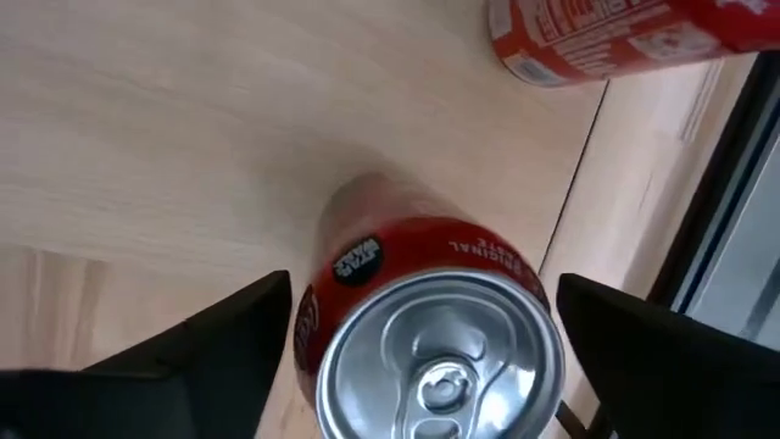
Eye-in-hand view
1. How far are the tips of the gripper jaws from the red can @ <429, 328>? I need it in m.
0.027 m
